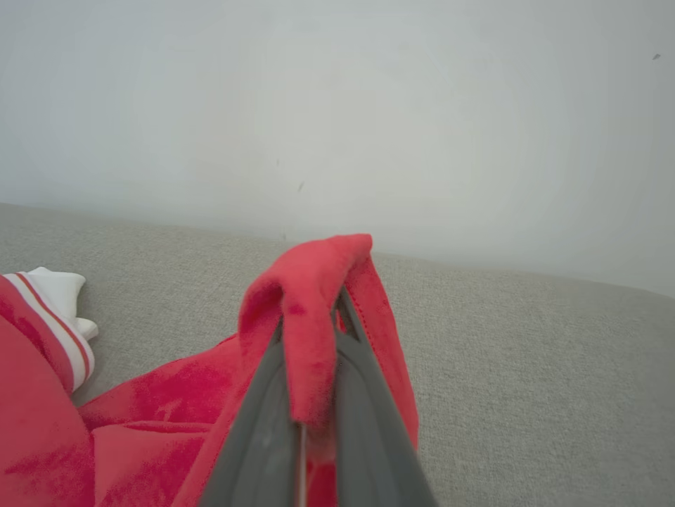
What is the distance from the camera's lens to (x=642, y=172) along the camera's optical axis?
42.0 centimetres

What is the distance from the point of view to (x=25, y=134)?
56.1cm

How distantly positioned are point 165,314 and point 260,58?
1.102 ft

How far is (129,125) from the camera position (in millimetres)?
519

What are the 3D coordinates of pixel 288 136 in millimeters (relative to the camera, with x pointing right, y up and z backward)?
(-66, 159, -485)

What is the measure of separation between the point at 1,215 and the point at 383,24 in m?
0.551

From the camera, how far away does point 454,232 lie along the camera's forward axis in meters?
0.506

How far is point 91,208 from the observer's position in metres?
0.611

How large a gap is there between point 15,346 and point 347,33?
0.431 m

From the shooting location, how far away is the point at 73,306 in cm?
26.4

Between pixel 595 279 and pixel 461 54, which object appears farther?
pixel 595 279

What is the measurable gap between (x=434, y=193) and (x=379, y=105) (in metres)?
0.137

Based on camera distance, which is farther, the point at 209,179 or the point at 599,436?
the point at 209,179

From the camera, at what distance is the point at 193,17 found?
1.423 ft

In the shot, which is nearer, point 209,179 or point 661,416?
point 661,416

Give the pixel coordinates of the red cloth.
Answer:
(310, 309)

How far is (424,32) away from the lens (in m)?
0.398

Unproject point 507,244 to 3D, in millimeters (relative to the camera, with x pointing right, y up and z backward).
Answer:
(245, 12, -498)
